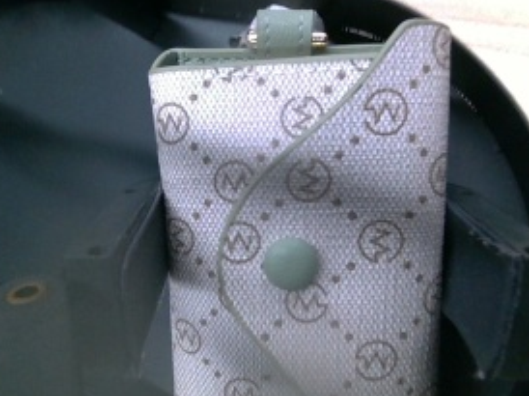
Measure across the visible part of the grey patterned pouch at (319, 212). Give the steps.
Physical size ≈ 5.4 cm
Opposite edges: (167, 212), (443, 212)
Size in the image = 443 − 167 = 276 px
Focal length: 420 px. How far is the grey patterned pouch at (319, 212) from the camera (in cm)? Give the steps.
Distance from the camera = focal length × physical size ÷ size in the image = 420 × 5.4 ÷ 276 = 8.2 cm
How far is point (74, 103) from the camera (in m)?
0.175
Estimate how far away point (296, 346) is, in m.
0.083
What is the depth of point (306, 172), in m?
0.077
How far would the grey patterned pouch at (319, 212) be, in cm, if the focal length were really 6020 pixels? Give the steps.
Distance from the camera = focal length × physical size ÷ size in the image = 6020 × 5.4 ÷ 276 = 117.8 cm
